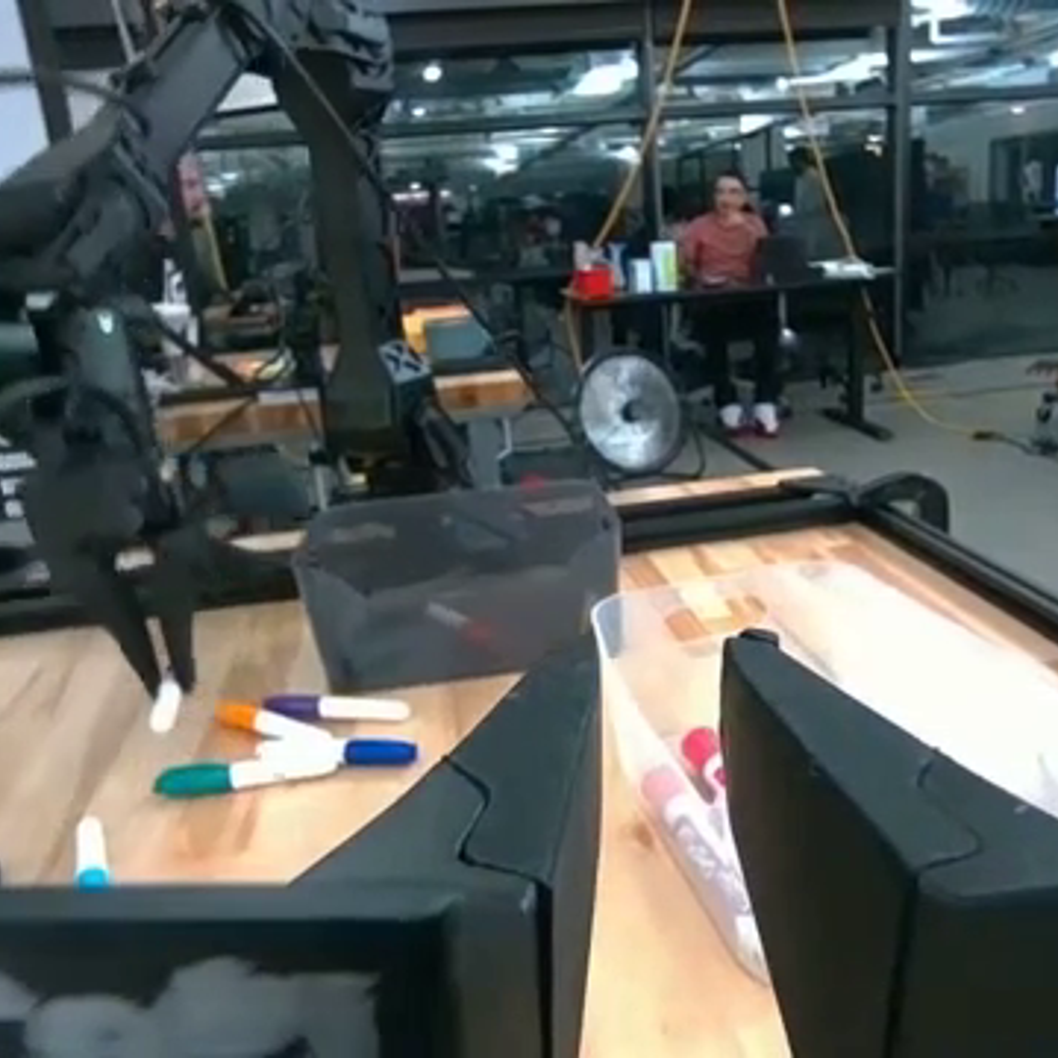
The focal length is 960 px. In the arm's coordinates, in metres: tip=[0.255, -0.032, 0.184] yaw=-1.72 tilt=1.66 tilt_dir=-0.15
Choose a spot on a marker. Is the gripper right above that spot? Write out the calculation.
Marker: at (92, 839)
Where the gripper would land: below the picture
Gap right in the picture ≈ -0.264 m
Gap up in the picture ≈ 0.285 m
Picture right, in the arm's axes = (cos(yaw), sin(yaw)) = (cos(-1.72), sin(-1.72)) = (-0.149, -0.989)
Picture up, in the arm's axes = (-sin(yaw), cos(yaw)) = (0.989, -0.149)
Move = gap right × picture right + gap up × picture up = -0.264 × (-0.149, -0.989) + 0.285 × (0.989, -0.149) = (0.321, 0.219) m
Target = tip + move = (0.255, -0.032) + (0.321, 0.219) = (0.576, 0.187) m
Distance to move = √(0.321² + 0.219²) = 0.389 m
Lined up (within 0.02 m)? 0.389 ≥ 0.02, so no
